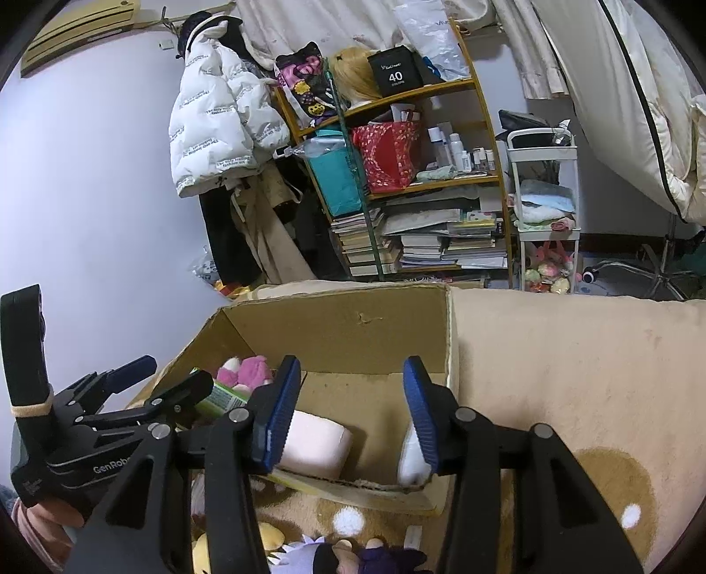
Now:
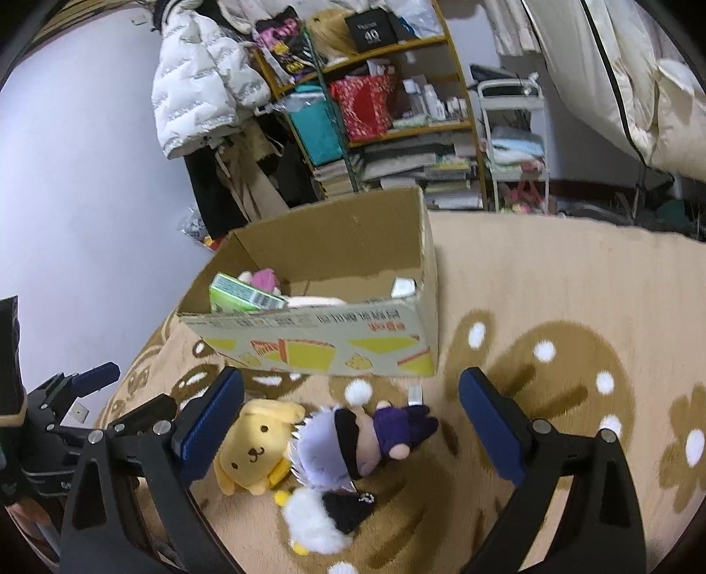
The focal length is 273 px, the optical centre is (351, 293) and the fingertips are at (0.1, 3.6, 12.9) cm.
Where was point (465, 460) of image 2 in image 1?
out of view
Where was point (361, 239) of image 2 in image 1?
[370, 338]
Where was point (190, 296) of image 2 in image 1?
[169, 377]
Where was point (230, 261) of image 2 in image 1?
[214, 345]
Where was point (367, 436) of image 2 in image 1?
out of view
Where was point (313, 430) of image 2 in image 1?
[288, 569]
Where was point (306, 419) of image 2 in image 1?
[285, 546]
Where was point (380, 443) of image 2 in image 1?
out of view
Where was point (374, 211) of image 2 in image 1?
[385, 310]
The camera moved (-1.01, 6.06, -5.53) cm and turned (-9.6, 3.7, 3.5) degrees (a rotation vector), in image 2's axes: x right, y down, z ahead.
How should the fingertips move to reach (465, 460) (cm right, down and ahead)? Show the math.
Same point in image 1: out of view, so can't triangulate
Estimated depth ≈ 16.9 cm
Right of the camera ≈ 8.8 cm
Down from the camera ≈ 12.9 cm
Offset = (right, down, depth) - fingertips = (8.8, 12.9, 16.9) - (0.1, 3.6, 12.9) = (8.7, 9.3, 4.0) cm
Is that point where the fingertips would close? no
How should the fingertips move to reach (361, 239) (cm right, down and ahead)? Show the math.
Same point in image 1: (370, 338)
Lens distortion: small
Corrected for the turn = (370, 338) rotated by (9.6, -3.7, -3.5) degrees = (353, 291)
Disparity in y = 291 - 239 = 52 px
Pixels from centre = 291 - 293 = -2 px
Depth = (focal length × move down - pixels from centre × move ahead) / disparity = (273 × 6.06 - (-2) × (-5.53)) / 52 = (1654.38 - 11.06) / 52 = 1643.32 / 52 = 31.6 cm
Right of the camera = (x - centre x) × depth / focal length = (361 - 351) × 31.6 / 273 = 1.2 cm
Down from the camera = (y - centre y) × depth / focal length = (239 - 293) × 31.6 / 273 = -6.3 cm
Offset = (right, down, depth) - fingertips = (1.2, -6.3, 31.6) - (0.1, 3.6, 12.9) = (1.1, -9.9, 18.7) cm
Is that point where the fingertips would close? no
